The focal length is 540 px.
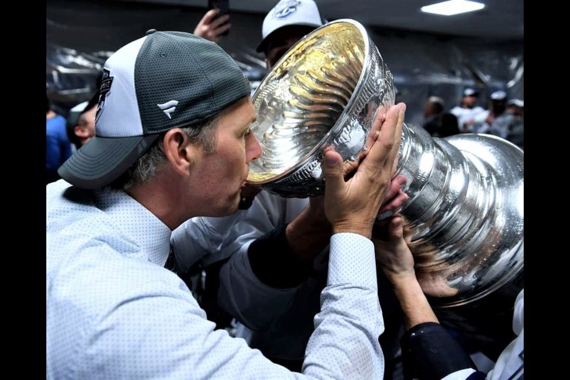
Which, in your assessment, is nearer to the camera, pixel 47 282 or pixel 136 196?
pixel 47 282

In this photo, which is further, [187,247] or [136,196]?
[187,247]

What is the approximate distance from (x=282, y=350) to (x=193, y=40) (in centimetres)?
72

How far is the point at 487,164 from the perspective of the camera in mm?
1045

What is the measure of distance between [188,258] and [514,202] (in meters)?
0.63

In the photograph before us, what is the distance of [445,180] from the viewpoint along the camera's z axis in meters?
0.91

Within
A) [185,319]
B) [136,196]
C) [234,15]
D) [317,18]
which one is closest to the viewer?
[185,319]

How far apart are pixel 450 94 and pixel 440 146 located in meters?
6.02

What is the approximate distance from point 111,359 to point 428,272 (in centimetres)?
59

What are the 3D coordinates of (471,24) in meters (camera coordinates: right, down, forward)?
(1.97, -1.74, 5.70)

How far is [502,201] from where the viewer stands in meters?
0.97

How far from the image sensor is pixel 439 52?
639cm

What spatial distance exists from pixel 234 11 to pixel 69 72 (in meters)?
1.42

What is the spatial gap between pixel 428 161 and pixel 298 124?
0.25 meters

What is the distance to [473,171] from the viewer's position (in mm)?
990

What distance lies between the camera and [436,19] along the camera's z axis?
17.7ft

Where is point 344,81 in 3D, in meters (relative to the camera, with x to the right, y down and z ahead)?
(0.10, -0.19, 0.96)

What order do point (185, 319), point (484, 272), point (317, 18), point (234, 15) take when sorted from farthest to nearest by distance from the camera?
point (234, 15) → point (317, 18) → point (484, 272) → point (185, 319)

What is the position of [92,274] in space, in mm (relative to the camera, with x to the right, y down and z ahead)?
(-212, 93, 598)

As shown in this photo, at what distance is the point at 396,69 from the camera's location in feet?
19.5

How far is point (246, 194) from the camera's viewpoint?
1.06m

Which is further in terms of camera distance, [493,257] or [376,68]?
[493,257]

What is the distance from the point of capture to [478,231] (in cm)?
94
